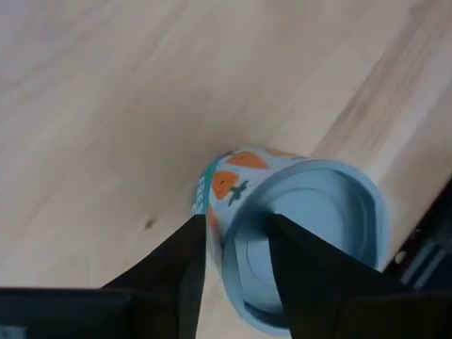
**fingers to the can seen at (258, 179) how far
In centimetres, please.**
1.9

